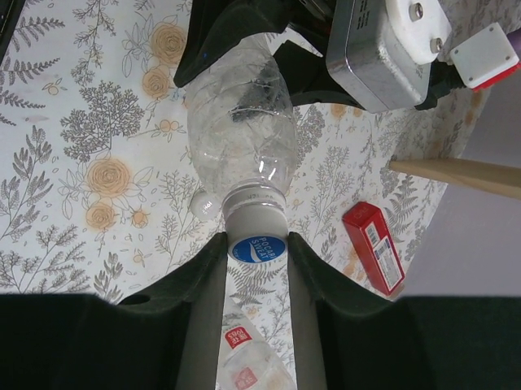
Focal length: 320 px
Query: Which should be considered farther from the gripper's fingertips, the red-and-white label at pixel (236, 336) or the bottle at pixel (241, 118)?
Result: the red-and-white label
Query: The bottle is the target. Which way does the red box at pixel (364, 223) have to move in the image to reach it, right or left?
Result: left
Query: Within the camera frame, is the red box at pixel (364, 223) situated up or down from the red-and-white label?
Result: up
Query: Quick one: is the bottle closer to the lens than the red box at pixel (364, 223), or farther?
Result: closer
